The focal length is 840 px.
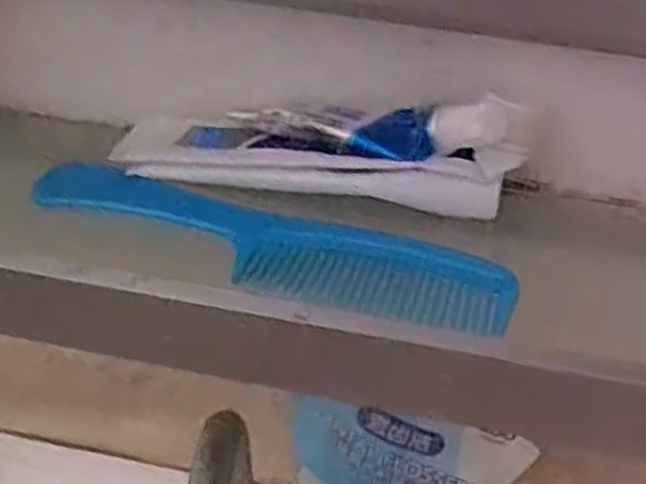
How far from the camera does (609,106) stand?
14.96 inches

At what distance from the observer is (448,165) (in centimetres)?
34.3

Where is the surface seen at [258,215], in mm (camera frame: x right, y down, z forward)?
(-28, -11, 362)

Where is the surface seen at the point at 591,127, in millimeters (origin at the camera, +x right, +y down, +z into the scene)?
(124, -53, 383)

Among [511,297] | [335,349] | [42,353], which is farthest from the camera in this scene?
[42,353]

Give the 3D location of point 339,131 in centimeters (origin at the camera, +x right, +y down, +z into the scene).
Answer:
(0.7, -4.7, 35.8)

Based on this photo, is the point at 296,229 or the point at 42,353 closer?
the point at 296,229

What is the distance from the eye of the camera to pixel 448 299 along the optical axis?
1.066 ft

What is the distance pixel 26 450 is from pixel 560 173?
0.455m

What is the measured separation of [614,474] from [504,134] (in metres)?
0.261

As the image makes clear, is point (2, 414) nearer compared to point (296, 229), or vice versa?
point (296, 229)

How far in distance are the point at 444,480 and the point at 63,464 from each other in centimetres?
33.0

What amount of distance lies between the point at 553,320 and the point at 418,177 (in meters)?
0.095

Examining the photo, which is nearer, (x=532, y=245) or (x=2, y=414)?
(x=532, y=245)

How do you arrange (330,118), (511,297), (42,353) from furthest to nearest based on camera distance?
(42,353)
(330,118)
(511,297)

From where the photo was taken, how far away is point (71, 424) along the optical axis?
59.6 centimetres

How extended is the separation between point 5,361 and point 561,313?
0.383 metres

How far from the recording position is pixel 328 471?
50.9 cm

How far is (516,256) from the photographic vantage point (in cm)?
37.6

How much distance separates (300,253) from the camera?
13.47 inches

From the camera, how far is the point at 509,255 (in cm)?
37.6

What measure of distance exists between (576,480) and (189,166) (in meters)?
0.310

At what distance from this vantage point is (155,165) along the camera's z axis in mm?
374
